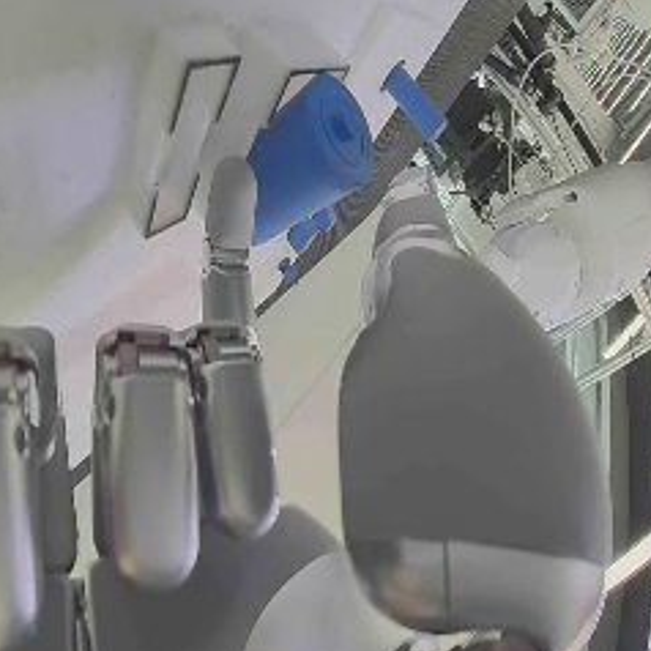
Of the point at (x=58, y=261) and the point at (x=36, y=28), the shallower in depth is the point at (x=36, y=28).
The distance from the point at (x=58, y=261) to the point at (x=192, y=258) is nine centimetres.
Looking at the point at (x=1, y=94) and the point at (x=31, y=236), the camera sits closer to the point at (x=1, y=94).
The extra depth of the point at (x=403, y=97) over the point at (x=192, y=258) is three centimetres.
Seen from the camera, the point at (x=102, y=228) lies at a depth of twelve centimetres.
